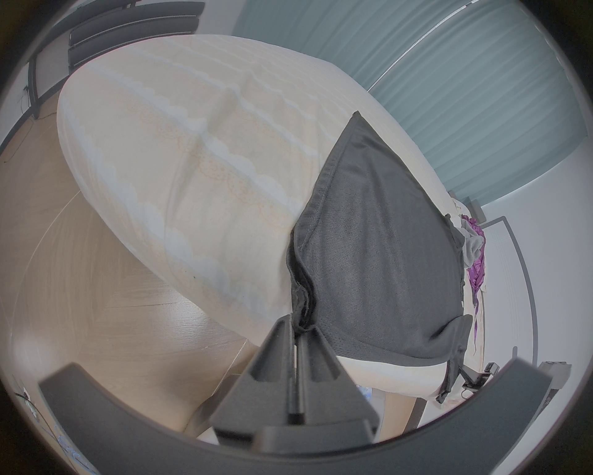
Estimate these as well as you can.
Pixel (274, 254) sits 0.11 m from the camera.
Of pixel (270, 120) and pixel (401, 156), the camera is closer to pixel (270, 120).
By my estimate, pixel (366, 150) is 0.24 m from the camera.
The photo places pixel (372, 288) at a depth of 0.14 m.
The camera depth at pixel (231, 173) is 0.11 m.
